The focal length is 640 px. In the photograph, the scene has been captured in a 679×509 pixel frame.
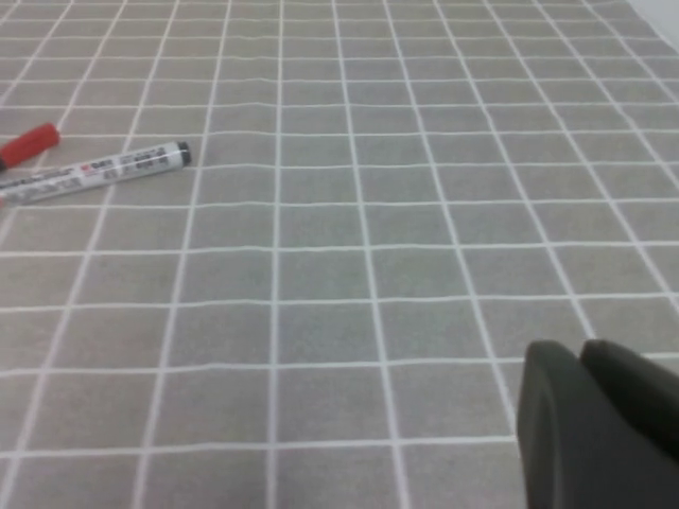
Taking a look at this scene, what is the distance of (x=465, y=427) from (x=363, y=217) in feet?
0.456

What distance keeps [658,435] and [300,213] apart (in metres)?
0.286

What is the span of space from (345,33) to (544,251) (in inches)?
11.74

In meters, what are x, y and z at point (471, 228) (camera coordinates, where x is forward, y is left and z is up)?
(0.349, -0.076, 0.018)

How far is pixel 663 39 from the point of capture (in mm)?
537

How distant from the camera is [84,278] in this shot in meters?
0.316

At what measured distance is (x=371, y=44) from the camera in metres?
0.527

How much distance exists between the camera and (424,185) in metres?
0.379

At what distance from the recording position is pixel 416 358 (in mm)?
280

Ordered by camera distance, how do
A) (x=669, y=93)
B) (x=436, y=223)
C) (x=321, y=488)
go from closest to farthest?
1. (x=321, y=488)
2. (x=436, y=223)
3. (x=669, y=93)

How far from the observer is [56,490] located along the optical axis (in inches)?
9.23

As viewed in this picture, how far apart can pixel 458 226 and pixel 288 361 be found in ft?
0.425

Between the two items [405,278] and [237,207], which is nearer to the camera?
[405,278]

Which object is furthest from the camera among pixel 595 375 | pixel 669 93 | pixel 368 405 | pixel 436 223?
pixel 669 93

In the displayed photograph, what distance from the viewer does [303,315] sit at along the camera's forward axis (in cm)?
29.9

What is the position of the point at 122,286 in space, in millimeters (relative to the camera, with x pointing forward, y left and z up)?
(313, 101, -12)

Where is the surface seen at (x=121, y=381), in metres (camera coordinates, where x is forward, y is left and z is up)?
(0.271, 0.088, -0.050)

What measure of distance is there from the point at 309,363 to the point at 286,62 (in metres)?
0.301

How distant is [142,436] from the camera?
25.1 centimetres

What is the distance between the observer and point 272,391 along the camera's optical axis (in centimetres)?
26.6

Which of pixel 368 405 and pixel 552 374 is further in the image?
pixel 368 405

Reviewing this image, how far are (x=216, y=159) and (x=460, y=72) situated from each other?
0.686 ft
